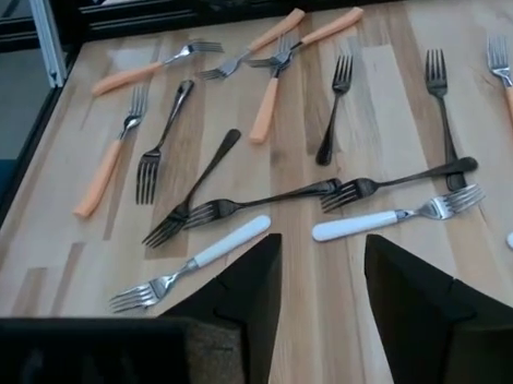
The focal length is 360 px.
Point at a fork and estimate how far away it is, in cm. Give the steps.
Position in the image: (450, 204)
Edges: (314, 238), (483, 196)
Span in the image = √((483 - 314)² + (238 - 196)²) = 174 px
Actual span ≈ 18.0 cm
Distance = focal length · actual span / span in the image = 360 · 18.0 / 174 = 37.2 cm
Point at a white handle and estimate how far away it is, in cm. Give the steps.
Position in the image: (258, 225)
Edges: (197, 263), (269, 218)
Span in the image = √((269 - 197)² + (263 - 218)²) = 85 px
Actual span ≈ 8.6 cm
Distance = focal length · actual span / span in the image = 360 · 8.6 / 85 = 36.4 cm
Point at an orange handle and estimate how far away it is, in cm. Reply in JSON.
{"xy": [87, 204], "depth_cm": 40.6}
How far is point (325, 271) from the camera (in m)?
0.342
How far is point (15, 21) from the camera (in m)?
0.607
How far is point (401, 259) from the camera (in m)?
0.086
